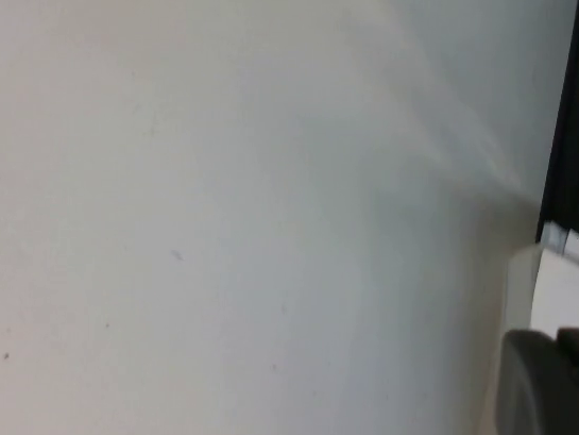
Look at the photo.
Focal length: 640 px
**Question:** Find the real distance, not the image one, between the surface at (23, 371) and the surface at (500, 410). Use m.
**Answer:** That's roughly 0.21 m.

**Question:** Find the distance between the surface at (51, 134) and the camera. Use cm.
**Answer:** Roughly 29 cm from the viewpoint.

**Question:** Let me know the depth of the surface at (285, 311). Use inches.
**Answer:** Looks like 13 in.

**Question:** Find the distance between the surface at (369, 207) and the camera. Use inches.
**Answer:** I'd estimate 15 in.

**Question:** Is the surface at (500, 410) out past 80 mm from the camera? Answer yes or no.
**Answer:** yes

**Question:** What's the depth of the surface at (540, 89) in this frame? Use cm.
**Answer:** It's 50 cm away.

